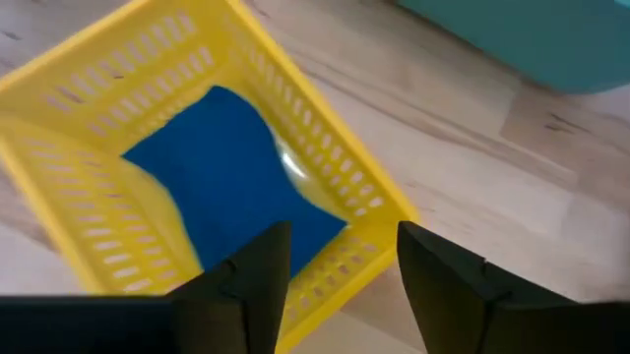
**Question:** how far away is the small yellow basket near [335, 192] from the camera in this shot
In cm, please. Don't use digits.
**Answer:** seventeen centimetres

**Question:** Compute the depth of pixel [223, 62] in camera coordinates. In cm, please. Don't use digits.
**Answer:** eighteen centimetres

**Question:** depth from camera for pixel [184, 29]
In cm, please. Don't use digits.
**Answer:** sixteen centimetres

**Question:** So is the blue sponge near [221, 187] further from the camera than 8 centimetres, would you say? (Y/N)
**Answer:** Y

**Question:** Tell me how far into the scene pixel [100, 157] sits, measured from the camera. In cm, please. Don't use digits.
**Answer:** sixteen centimetres

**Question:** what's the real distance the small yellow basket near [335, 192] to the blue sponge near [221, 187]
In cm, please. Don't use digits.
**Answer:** six centimetres

